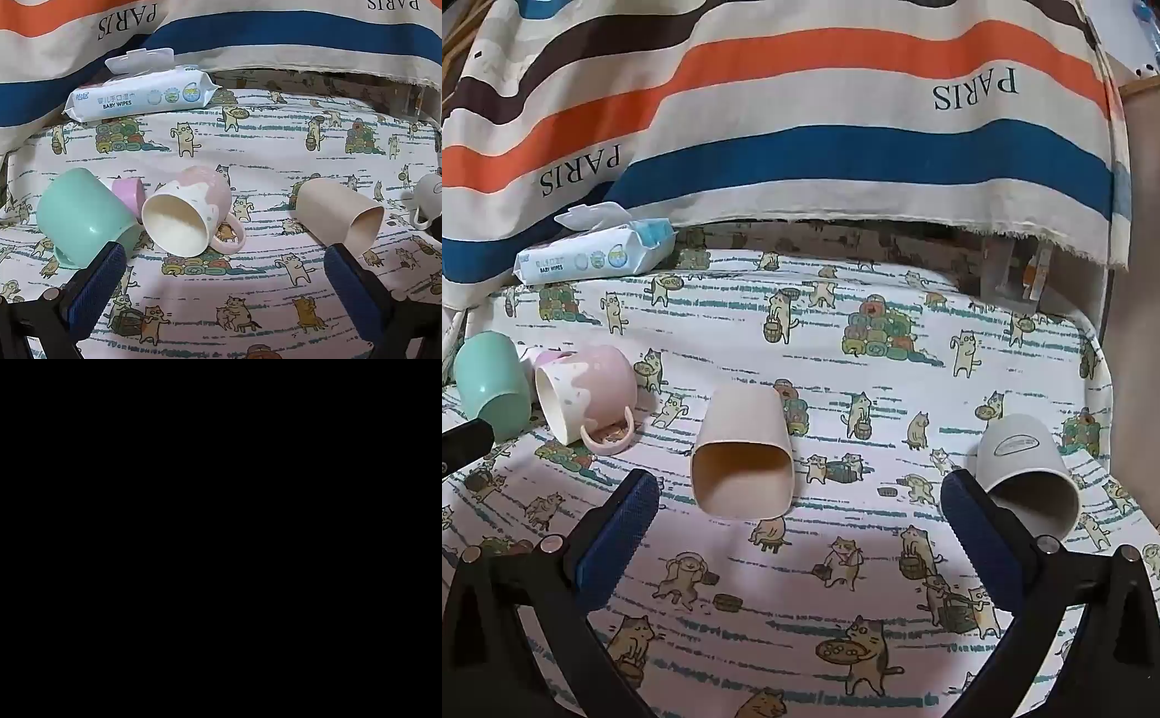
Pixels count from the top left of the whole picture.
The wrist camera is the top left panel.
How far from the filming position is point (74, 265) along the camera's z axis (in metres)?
0.218

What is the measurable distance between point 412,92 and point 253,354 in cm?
50.3

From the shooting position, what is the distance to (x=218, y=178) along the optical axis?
28.2 centimetres

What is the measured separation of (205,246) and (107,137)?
0.205 metres

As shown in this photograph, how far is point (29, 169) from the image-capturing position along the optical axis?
0.969 ft

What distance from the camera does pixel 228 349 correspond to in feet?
0.482

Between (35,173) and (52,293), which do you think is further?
(35,173)

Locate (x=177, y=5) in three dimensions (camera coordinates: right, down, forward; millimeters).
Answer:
(-70, -279, 295)

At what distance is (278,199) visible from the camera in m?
0.364

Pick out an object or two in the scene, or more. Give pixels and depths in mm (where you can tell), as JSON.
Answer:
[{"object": "small pink cup", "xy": [128, 193], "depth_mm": 284}, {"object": "teal cup", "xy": [80, 217], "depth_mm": 187}, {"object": "beige cup", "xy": [339, 217], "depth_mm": 227}, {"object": "pink-and-white mug", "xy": [188, 213]}]

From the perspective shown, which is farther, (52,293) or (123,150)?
(123,150)

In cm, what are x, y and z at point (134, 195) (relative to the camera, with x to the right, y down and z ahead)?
(-10.9, 2.1, 28.4)

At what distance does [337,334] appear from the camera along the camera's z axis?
148 mm

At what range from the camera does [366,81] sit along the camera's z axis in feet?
1.569

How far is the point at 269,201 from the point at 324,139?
0.131 metres

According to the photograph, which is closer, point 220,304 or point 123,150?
point 220,304

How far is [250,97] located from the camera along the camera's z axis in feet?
1.302

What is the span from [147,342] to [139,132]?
10.23 inches
